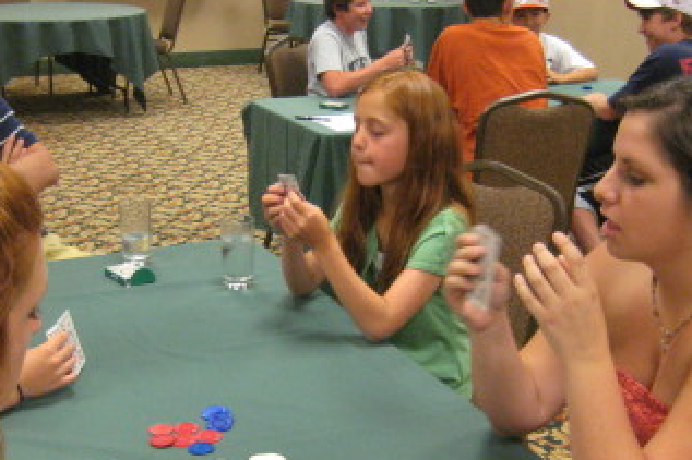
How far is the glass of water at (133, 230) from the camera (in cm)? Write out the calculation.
Edge pixels: (135, 197), (135, 264)
True size: about 17.1 cm
Apparent size = 264 - 197 = 67 px
Focal length: about 930 px
Depth = focal length * true size / apparent size = 930 * 17.1 / 67 = 237.4 cm
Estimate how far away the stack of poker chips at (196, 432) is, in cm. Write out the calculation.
Edge pixels: (150, 445), (234, 419)
True size: about 14.4 cm
Apparent size = sqrt((234 - 150)^2 + (445 - 419)^2) = 88 px
Depth = focal length * true size / apparent size = 930 * 14.4 / 88 = 152.2 cm
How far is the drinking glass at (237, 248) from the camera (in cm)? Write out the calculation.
Edge pixels: (237, 217), (239, 290)
True size: about 17.5 cm
Apparent size = sqrt((239 - 237)^2 + (290 - 217)^2) = 73 px
Depth = focal length * true size / apparent size = 930 * 17.5 / 73 = 222.9 cm
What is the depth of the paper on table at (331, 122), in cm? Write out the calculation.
Edge pixels: (312, 122), (355, 122)
True size: about 18.9 cm
Apparent size = 355 - 312 = 43 px
Depth = focal length * true size / apparent size = 930 * 18.9 / 43 = 408.8 cm
